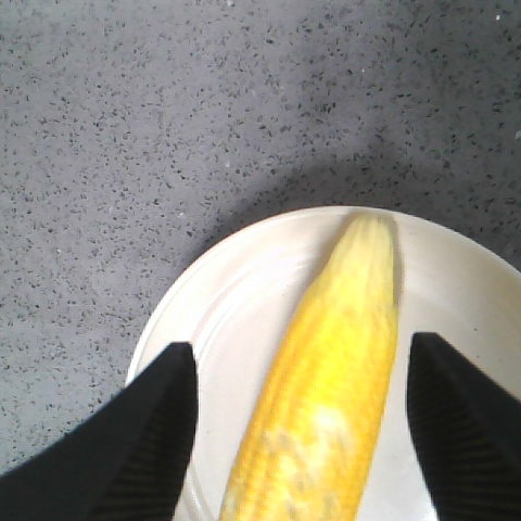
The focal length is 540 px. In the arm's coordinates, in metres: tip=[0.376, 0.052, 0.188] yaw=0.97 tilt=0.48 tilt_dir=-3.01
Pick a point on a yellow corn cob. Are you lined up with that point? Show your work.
Yellow corn cob: at (300, 469)
Where the gripper would land: (364, 317)
Gap right in the image ≈ -0.015 m
Gap up in the image ≈ -0.047 m
Image right, in the arm's axes = (cos(yaw), sin(yaw)) = (cos(0.97), sin(0.97)) = (0.565, 0.825)
Image up, in the arm's axes = (-sin(yaw), cos(yaw)) = (-0.825, 0.565)
Move = gap right * image right + gap up * image up = -0.015 * (0.565, 0.825) + (-0.047) * (-0.825, 0.565) = (0.030, -0.039) m
Goal = tip + move = (0.376, 0.052) + (0.030, -0.039) = (0.406, 0.013) m
Distance to move = sqrt(0.030^2 + (-0.039)^2) = 0.049 m
Lined up (within 0.02 m)? 0.049 >= 0.02, so no
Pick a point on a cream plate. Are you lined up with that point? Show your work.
Cream plate: at (232, 303)
Where the gripper would land: (364, 317)
Gap right in the image ≈ -0.060 m
Gap up in the image ≈ -0.003 m
Image right, in the arm's axes = (cos(yaw), sin(yaw)) = (cos(0.97), sin(0.97)) = (0.565, 0.825)
Image up, in the arm's axes = (-sin(yaw), cos(yaw)) = (-0.825, 0.565)
Move = gap right * image right + gap up * image up = -0.060 * (0.565, 0.825) + (-0.003) * (-0.825, 0.565) = (-0.031, -0.051) m
Goal = tip + move = (0.376, 0.052) + (-0.031, -0.051) = (0.345, 0.001) m
Distance to move = sqrt((-0.031)^2 + (-0.051)^2) = 0.060 m
Lined up (within 0.02 m)? 0.060 >= 0.02, so no
